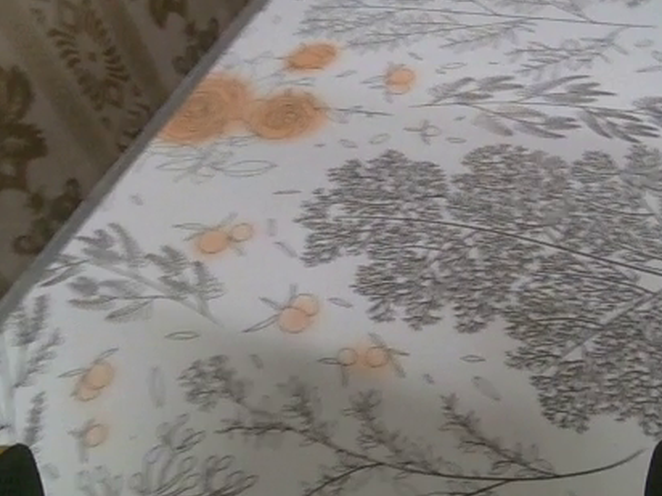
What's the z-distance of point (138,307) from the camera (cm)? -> 21.7cm.
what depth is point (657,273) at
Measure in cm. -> Depth: 18.7cm.
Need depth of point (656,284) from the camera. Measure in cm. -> That's 18.5cm.
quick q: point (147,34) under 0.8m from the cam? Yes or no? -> Yes
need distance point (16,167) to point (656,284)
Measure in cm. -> Best guess: 26.8cm.
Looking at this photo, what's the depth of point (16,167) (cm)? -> It's 28.8cm away.
